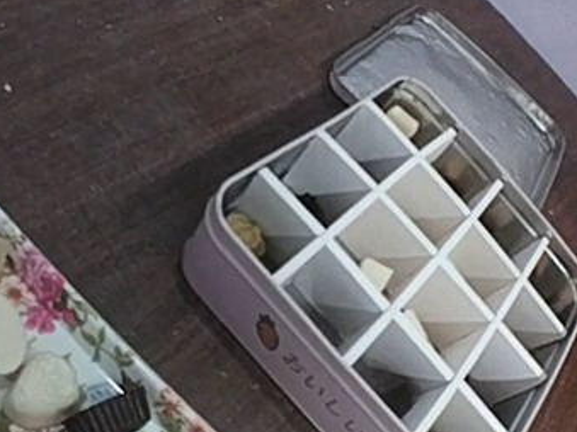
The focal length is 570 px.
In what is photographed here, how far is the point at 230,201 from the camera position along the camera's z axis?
27.2 cm

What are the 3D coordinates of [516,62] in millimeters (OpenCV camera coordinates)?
(234, -163, 549)

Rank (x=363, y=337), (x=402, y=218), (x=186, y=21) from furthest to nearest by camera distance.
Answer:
(x=186, y=21) > (x=402, y=218) > (x=363, y=337)

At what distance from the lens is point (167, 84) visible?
0.338 meters

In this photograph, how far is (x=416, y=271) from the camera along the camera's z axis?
28.4cm

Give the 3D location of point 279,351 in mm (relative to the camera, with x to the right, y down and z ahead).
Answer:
(-4, 61, 253)

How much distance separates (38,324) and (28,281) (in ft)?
0.065

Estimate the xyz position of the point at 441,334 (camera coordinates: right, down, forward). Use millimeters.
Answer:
(85, 64, 303)

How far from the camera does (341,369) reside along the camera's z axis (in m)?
0.228

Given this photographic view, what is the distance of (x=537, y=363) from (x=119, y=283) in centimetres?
23.0

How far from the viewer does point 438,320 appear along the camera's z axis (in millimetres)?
299

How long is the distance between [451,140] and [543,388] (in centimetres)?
16.2

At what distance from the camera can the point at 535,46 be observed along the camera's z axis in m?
0.652

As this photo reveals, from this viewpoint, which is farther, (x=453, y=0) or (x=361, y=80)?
(x=453, y=0)

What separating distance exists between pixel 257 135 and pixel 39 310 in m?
0.170

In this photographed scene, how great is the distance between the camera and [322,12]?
1.454 feet

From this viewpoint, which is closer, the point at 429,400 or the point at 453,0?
the point at 429,400

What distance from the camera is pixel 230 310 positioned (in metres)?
0.261

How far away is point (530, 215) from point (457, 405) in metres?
0.141

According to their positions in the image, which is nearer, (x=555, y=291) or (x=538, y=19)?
(x=555, y=291)

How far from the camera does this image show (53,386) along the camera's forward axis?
204 millimetres

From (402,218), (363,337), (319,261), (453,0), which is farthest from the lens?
(453,0)

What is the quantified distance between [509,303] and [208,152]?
0.186 metres
